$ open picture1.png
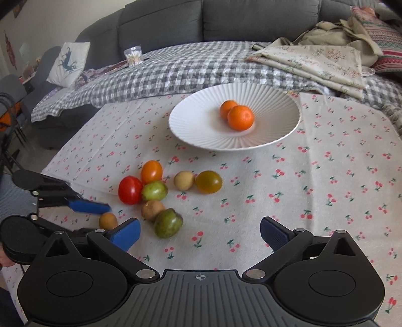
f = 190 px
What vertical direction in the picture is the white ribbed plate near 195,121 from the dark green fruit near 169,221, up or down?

up

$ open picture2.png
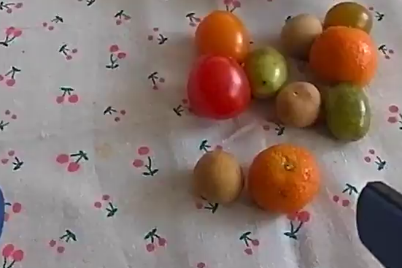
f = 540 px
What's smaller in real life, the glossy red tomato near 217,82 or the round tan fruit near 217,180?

round tan fruit

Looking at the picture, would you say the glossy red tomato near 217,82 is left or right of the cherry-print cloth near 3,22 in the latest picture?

right

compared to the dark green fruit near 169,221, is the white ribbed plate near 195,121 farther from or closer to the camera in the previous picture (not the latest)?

farther

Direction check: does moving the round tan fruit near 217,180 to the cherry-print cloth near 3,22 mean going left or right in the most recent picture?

left

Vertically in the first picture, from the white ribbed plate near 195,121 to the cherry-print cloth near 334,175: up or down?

down

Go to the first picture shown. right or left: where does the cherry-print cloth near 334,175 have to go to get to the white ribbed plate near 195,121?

left

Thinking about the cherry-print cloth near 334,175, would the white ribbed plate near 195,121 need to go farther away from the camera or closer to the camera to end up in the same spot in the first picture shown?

closer

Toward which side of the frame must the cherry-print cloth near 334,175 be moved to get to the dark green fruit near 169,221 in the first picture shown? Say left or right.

left

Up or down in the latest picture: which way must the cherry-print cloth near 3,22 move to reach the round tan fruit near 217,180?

down

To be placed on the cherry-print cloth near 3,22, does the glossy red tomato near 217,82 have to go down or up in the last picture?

up

